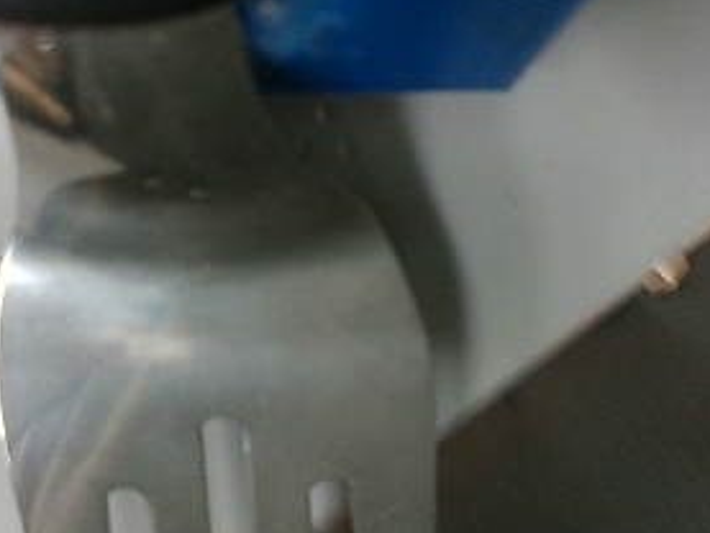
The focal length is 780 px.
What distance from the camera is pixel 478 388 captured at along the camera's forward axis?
0.094m

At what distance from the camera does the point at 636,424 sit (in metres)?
0.296

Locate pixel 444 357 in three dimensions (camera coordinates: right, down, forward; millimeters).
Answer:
(11, 11, 92)

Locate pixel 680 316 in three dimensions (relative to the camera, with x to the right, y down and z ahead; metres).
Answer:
(0.134, 0.021, 0.323)

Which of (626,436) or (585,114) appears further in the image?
(626,436)

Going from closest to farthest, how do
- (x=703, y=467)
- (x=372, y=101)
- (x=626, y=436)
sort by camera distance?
1. (x=372, y=101)
2. (x=703, y=467)
3. (x=626, y=436)

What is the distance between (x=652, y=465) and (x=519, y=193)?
225 millimetres

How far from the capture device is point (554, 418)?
1.082ft

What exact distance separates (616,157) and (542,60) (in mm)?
14

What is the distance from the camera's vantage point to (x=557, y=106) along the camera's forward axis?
8.0 centimetres

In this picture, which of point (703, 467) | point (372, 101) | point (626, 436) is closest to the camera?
point (372, 101)

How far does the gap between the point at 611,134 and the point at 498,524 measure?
25.6 cm

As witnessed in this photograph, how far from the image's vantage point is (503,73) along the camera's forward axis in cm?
7.4

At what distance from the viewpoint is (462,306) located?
8.9 centimetres

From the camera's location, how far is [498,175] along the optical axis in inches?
3.25

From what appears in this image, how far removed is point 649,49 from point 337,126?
0.104 feet

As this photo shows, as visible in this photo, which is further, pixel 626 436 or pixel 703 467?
pixel 626 436

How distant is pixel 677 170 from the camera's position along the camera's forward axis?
8.3 cm

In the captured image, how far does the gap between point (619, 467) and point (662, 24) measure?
0.788ft

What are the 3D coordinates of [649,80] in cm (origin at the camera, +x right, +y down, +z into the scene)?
(3.0, -1.9, 7.9)

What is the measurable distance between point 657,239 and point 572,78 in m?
0.021

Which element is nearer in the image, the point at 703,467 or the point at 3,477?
the point at 3,477

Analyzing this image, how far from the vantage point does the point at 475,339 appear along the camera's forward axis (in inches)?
3.59
